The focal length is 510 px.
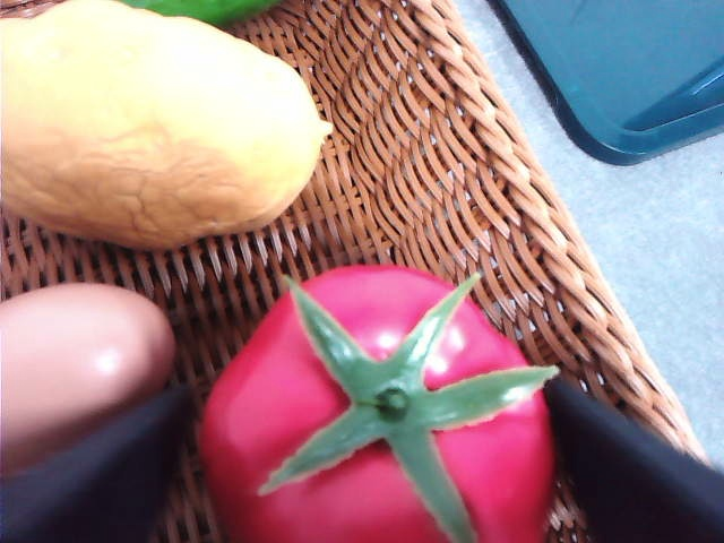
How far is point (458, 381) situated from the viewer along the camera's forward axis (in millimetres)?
100

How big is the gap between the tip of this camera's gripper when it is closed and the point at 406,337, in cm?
2.8

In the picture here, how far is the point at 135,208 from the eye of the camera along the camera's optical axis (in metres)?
0.134

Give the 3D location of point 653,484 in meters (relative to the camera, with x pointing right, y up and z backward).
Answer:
(0.045, -0.034, -0.082)

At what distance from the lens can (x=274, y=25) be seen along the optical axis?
0.208 meters

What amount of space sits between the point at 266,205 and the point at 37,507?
0.306 feet

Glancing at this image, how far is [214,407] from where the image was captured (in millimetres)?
106

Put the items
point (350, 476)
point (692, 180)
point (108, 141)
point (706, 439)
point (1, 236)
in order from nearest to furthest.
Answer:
point (350, 476)
point (108, 141)
point (1, 236)
point (706, 439)
point (692, 180)

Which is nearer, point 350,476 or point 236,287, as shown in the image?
point 350,476

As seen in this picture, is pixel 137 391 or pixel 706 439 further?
pixel 706 439

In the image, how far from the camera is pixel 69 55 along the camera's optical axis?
0.127 meters

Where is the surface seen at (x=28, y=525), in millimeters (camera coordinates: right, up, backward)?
(-48, -36, -72)

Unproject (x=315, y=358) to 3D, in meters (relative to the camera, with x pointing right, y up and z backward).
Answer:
(-0.011, -0.017, -0.102)

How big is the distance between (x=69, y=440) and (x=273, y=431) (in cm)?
5.8

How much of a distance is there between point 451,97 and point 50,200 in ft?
0.370

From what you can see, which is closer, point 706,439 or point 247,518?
point 247,518

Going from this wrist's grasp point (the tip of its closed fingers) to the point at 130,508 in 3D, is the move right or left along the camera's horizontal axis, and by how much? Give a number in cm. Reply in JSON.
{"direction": "left", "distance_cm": 4.6}

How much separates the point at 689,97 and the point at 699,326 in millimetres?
112

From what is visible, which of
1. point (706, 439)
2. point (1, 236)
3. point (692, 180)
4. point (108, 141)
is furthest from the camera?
point (692, 180)

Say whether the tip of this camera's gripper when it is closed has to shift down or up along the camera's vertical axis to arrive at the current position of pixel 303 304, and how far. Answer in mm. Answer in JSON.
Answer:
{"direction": "up", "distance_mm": 23}

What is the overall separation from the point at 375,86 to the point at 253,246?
6.9 centimetres

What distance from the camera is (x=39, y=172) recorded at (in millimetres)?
129

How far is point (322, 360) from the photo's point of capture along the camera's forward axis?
0.100 meters

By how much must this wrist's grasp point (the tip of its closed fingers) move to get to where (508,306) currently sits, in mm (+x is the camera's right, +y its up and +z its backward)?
(38, 20, -24)

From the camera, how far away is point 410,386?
9.7 centimetres

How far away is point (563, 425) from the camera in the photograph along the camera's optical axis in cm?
11.0

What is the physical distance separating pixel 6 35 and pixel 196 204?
0.064 m
